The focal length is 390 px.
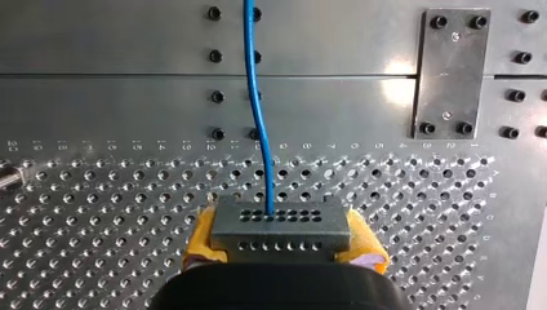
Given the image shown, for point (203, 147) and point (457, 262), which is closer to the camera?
point (203, 147)

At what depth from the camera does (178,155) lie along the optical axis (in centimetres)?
32.2

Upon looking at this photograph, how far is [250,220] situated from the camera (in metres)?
0.119

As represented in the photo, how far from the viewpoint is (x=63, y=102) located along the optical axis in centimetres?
30.8

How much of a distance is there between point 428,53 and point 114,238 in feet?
0.988

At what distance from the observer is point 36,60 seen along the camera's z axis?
0.300 m

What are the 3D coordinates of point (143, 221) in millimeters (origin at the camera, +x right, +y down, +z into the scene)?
(-114, 48, 338)

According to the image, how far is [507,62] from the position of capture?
310mm

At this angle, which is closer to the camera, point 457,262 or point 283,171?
point 283,171

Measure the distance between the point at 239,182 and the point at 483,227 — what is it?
0.219m

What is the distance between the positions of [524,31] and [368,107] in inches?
5.23

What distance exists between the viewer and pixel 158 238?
1.115ft

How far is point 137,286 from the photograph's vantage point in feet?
1.152

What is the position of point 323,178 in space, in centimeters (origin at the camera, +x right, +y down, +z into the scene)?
(4.1, 1.1, 33.0)

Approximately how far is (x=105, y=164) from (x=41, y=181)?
55 mm

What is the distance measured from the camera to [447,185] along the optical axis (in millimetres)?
334

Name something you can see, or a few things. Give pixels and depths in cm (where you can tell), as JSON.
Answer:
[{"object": "grey connector", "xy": [281, 224], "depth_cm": 11.7}, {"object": "tabletop", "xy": [97, 213], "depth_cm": 33.3}, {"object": "blue cable", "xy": [254, 97]}]

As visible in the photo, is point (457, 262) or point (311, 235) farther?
point (457, 262)
